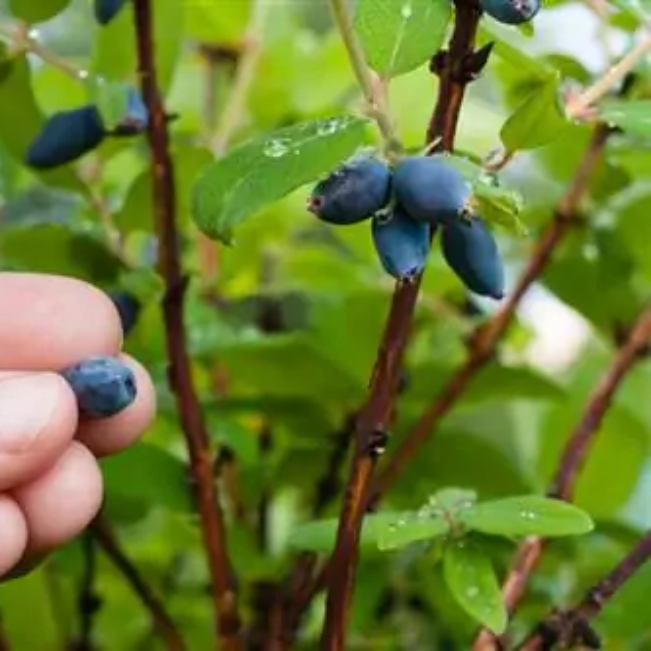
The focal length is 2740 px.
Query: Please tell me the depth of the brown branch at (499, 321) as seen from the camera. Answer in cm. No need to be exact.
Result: Somewhere near 57 centimeters.
